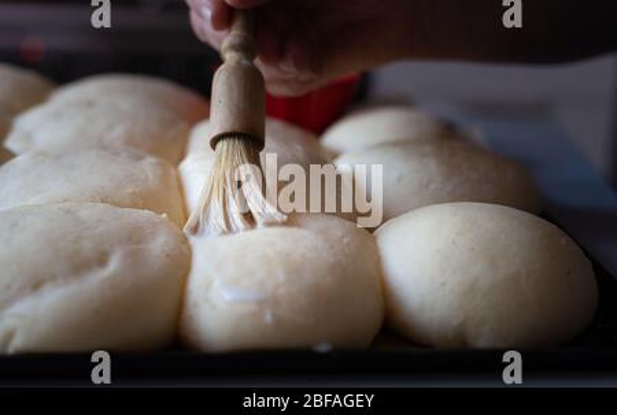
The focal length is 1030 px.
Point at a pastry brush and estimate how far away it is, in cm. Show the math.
Position in the image: (235, 141)
Opposite edges: (232, 232), (243, 13)
Size in the image = √((243 - 232)² + (232 - 13)²) = 219 px
Physical size ≈ 9.5 cm
Distance = focal length · physical size / size in the image = 1030 · 9.5 / 219 = 44.7 cm
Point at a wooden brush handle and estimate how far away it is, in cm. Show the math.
Position in the image: (239, 86)
Opposite edges: (237, 134), (242, 11)
Size in the image = √((242 - 237)² + (134 - 11)²) = 123 px
Physical size ≈ 5.4 cm
Distance = focal length · physical size / size in the image = 1030 · 5.4 / 123 = 45.2 cm
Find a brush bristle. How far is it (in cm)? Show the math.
Position in the image: (231, 195)
Opposite edges: (224, 233), (246, 139)
Size in the image = √((246 - 224)² + (233 - 139)²) = 97 px
Physical size ≈ 4.1 cm
Distance = focal length · physical size / size in the image = 1030 · 4.1 / 97 = 43.5 cm
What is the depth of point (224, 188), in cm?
43.9
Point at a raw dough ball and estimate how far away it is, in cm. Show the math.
Position in the image: (483, 277)
Opposite edges: (381, 260), (595, 296)
Size in the image = √((595 - 381)² + (296 - 260)²) = 217 px
Physical size ≈ 8.7 cm
Distance = focal length · physical size / size in the image = 1030 · 8.7 / 217 = 41.3 cm
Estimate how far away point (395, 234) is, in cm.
44.3
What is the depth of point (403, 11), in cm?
56.8
